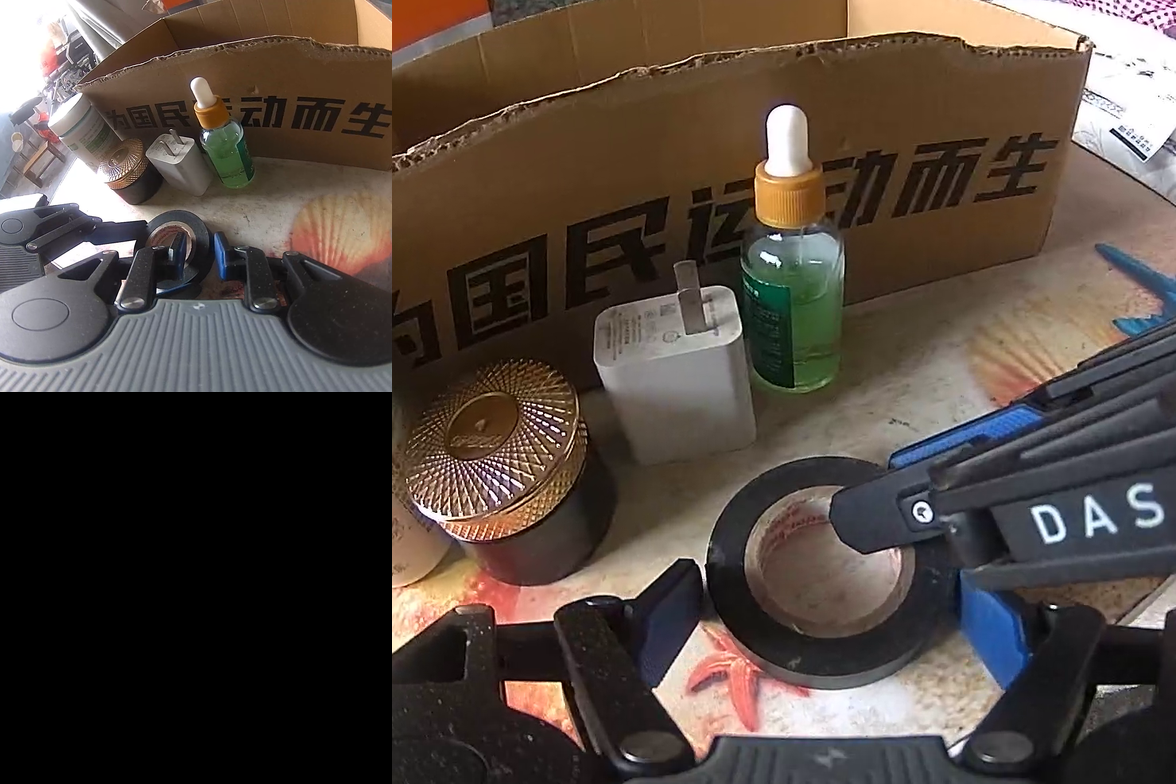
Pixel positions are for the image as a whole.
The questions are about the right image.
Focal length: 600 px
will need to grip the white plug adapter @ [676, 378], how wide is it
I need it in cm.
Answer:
Something like 4.2cm.
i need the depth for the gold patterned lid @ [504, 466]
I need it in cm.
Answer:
Depth: 13.9cm.
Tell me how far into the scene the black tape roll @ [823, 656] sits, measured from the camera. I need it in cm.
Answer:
Approximately 14.0cm.
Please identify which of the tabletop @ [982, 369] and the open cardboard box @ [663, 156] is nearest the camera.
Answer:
The open cardboard box, it seems.
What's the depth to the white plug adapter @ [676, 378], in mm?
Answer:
I'd estimate 165mm.
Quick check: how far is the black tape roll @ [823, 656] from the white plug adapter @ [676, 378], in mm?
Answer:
It comes to 86mm.
